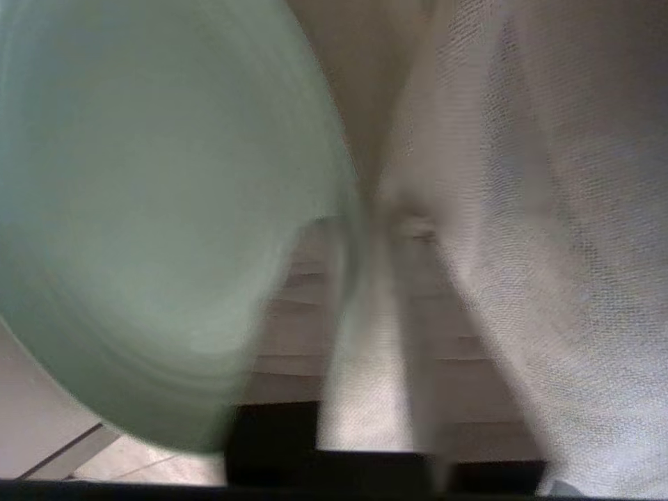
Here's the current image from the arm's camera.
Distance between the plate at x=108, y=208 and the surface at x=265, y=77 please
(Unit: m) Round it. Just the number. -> 0.10
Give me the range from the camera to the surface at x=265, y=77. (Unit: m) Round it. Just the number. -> 0.14
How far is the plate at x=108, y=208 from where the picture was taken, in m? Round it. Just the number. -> 0.19
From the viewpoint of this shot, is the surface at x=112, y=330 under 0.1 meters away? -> no
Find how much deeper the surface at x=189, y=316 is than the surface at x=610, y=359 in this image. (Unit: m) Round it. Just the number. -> 0.09
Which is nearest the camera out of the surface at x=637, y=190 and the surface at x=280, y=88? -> surface at x=637, y=190
